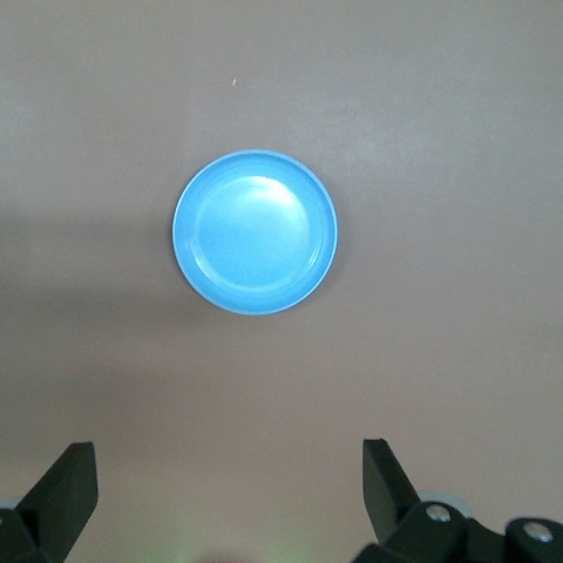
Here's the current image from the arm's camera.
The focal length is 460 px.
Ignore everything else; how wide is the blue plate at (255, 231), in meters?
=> 0.200 m.
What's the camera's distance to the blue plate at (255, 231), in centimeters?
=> 56.1 cm.
